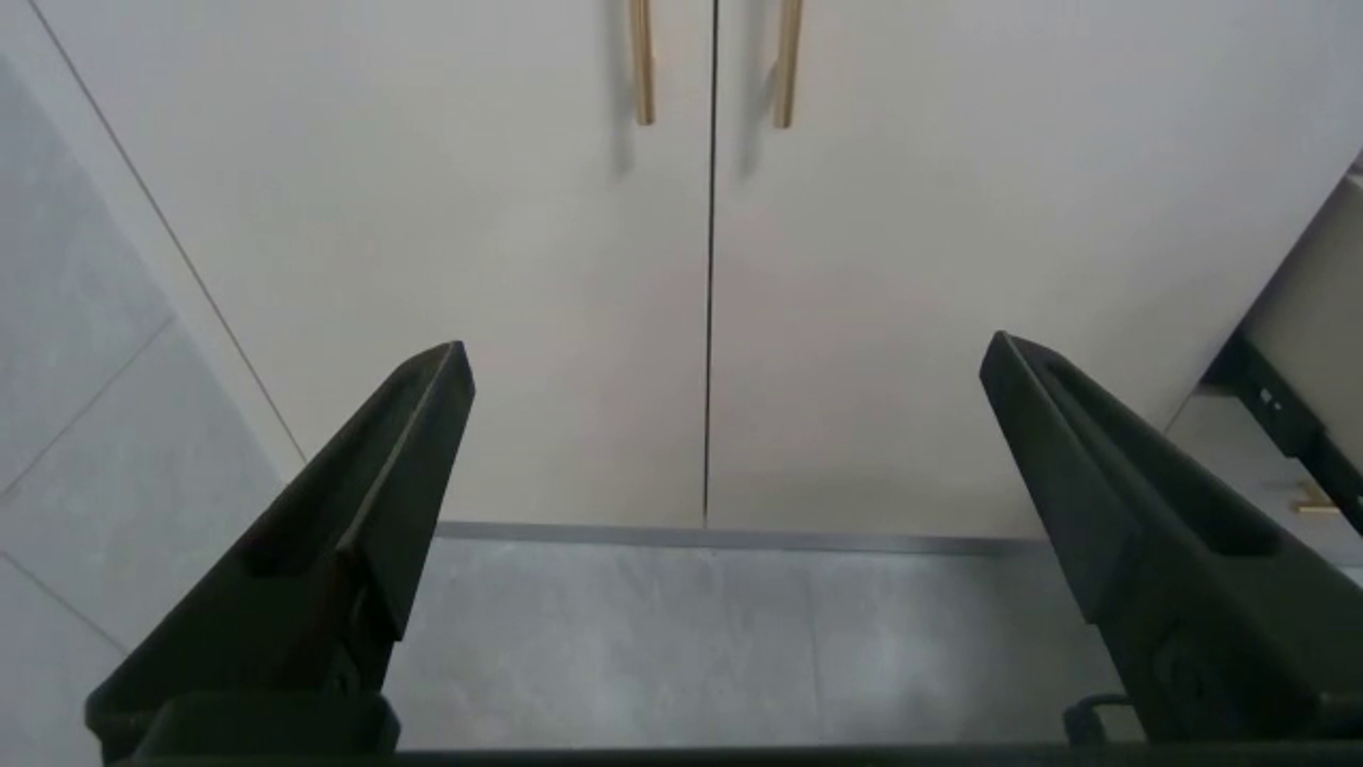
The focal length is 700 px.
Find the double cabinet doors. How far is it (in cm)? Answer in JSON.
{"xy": [916, 278], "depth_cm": 49.3}
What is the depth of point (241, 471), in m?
0.638
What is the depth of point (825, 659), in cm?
73.0
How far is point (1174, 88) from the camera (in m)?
0.396
